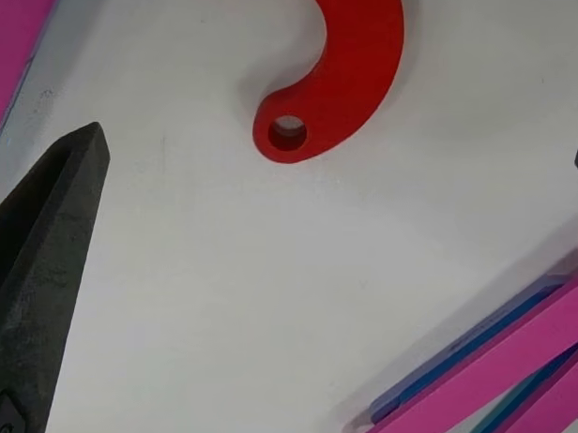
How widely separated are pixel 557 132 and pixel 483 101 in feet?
0.080

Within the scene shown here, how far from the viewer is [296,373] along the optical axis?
21.7 cm

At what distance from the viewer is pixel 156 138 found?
0.163 meters

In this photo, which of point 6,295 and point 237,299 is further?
point 237,299

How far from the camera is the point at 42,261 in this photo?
92mm

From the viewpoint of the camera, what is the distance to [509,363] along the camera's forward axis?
0.654 ft

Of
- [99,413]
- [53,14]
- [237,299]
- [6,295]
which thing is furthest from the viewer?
[99,413]

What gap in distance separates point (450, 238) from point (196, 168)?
0.079 m

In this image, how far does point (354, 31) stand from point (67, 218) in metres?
0.080

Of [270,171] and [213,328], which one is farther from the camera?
[213,328]

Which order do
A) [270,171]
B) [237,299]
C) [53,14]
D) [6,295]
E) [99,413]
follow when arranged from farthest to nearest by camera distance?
[99,413] > [237,299] > [270,171] > [53,14] > [6,295]

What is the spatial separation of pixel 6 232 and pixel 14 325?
18 millimetres

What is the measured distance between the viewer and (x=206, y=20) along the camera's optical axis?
145 millimetres

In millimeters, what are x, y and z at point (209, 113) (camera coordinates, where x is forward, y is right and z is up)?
(159, -21, 27)

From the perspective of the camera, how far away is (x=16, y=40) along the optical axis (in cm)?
13.4

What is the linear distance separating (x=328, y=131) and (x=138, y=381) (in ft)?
0.387

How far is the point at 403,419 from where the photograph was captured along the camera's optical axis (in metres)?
0.215

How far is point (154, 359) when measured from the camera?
0.689 feet

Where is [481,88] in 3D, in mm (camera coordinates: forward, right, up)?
(157, 51, 34)

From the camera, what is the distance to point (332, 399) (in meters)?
0.225

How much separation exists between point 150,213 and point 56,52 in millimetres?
52

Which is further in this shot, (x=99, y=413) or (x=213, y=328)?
(x=99, y=413)

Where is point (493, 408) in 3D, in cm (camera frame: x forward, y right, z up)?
(22.7, 7.6, -7.1)
